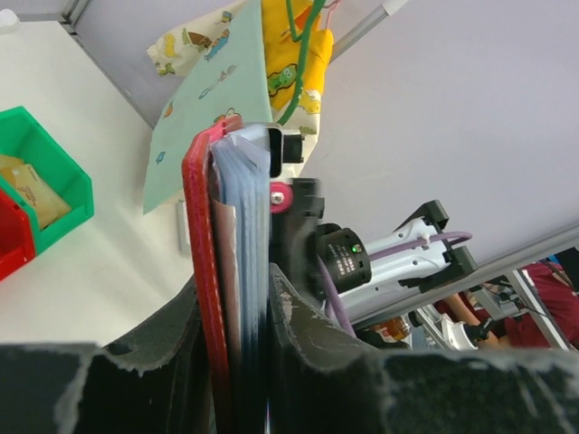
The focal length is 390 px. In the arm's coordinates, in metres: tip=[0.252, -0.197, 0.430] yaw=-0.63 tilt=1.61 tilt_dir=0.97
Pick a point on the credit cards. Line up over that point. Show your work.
Credit cards: at (245, 226)
Where the gripper would land: left of the picture
Error right in the picture ≈ -0.039 m (measured parallel to the ground, though from here the point appears right of the landing spot)
Error up in the picture ≈ -0.032 m
Picture right, in the arm's axes = (cos(yaw), sin(yaw)) = (cos(-0.63), sin(-0.63)) = (0.808, -0.589)
Picture up, in the arm's axes = (-sin(yaw), cos(yaw)) = (0.589, 0.808)
Move = error right · picture right + error up · picture up = -0.039 · (0.808, -0.589) + (-0.032) · (0.589, 0.808) = (-0.050, -0.003) m
New position = tip + move = (0.252, -0.197) + (-0.050, -0.003) = (0.202, -0.200) m
Distance to move = √((-0.050)² + (-0.003)²) = 0.050 m
Lined up to begin with (within 0.02 m)? 0.050 ≥ 0.02, so no
